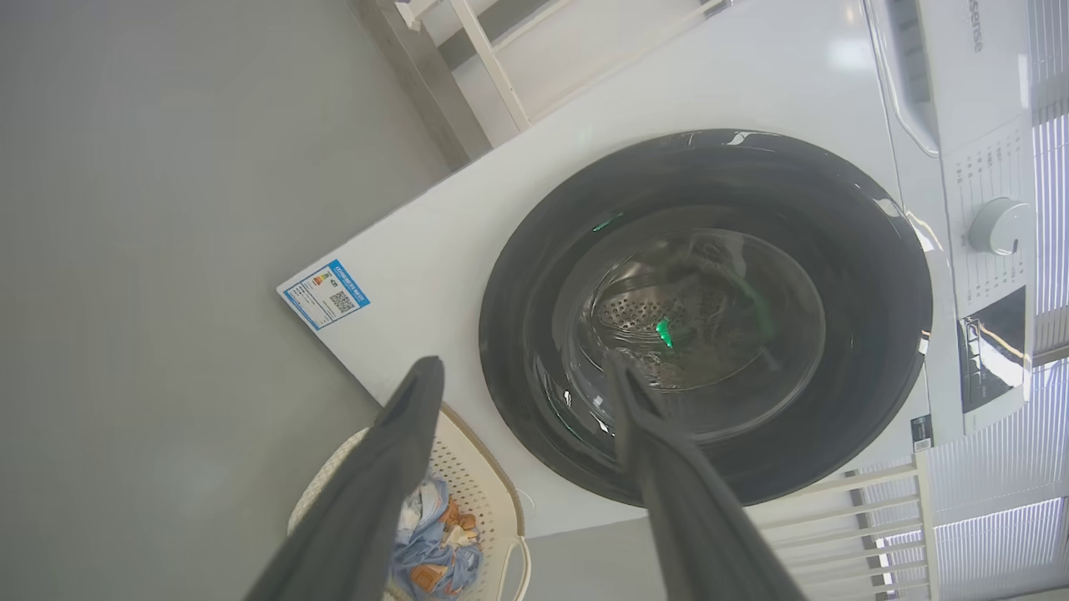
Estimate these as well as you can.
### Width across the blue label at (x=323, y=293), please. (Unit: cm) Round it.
approximately 7 centimetres

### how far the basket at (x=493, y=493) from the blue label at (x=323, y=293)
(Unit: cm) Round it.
approximately 40 centimetres

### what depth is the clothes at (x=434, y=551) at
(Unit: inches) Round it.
approximately 21 inches

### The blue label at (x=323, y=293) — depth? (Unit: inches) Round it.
approximately 21 inches

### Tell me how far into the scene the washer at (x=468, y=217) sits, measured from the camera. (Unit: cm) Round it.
approximately 45 centimetres

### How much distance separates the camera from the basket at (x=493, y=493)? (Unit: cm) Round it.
approximately 65 centimetres

